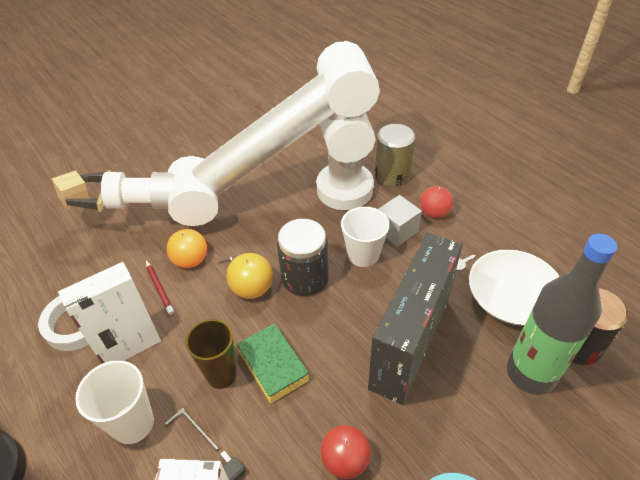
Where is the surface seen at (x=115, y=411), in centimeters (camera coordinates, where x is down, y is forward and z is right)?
(25.3, 79.7, -30.2)

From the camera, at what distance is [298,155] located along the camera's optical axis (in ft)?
3.929

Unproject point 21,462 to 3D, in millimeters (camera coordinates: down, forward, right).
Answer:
(307, 746, -412)

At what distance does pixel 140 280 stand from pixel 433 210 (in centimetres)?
55.7

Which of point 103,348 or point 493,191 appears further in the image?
point 493,191

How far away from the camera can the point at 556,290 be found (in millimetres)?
677

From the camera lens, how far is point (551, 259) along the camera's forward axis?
0.982 m

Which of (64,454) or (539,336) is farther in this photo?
(64,454)

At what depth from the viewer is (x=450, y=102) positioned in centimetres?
131.6

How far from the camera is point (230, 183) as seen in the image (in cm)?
97.2

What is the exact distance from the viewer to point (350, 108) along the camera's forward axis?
0.909 metres

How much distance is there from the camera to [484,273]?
3.100 feet

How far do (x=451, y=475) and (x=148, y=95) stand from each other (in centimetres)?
112.4

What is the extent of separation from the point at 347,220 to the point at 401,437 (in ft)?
1.234

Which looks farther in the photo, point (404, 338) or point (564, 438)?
point (564, 438)

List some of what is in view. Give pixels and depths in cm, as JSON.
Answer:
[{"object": "cup", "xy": [211, 345], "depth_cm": 82.4}]

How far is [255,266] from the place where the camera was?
2.951ft

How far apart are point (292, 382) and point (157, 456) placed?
0.706 ft
